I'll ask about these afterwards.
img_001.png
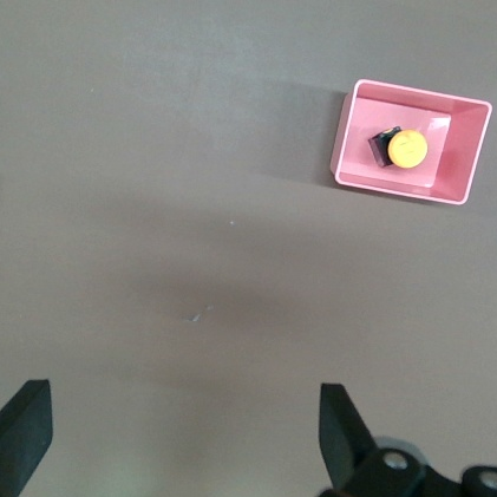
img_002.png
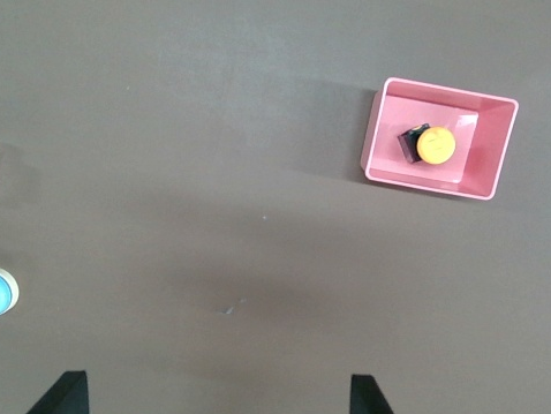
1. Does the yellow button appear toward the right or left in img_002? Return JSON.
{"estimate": "right"}
